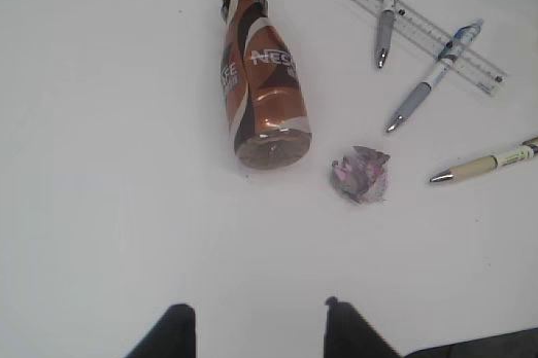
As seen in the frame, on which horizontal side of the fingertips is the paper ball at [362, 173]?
right
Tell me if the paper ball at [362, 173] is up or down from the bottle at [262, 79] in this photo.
down
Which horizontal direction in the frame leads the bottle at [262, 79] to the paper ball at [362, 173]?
right
